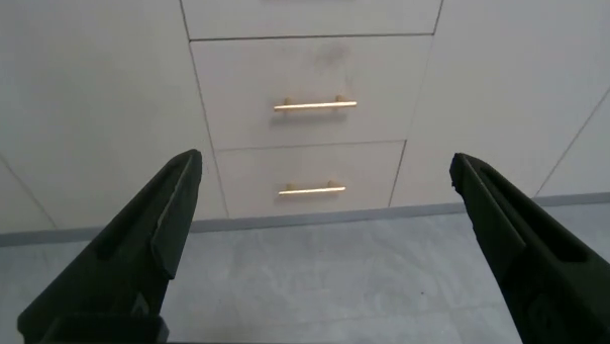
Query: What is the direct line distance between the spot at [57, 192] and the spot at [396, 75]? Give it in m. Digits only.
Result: 0.734
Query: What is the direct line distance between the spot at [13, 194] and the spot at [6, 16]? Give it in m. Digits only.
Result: 0.403
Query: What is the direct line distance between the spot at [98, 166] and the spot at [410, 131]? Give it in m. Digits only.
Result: 0.643
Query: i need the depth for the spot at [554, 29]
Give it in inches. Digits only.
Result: 22.3
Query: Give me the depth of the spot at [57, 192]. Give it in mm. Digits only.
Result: 698
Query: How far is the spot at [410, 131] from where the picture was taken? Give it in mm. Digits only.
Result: 691
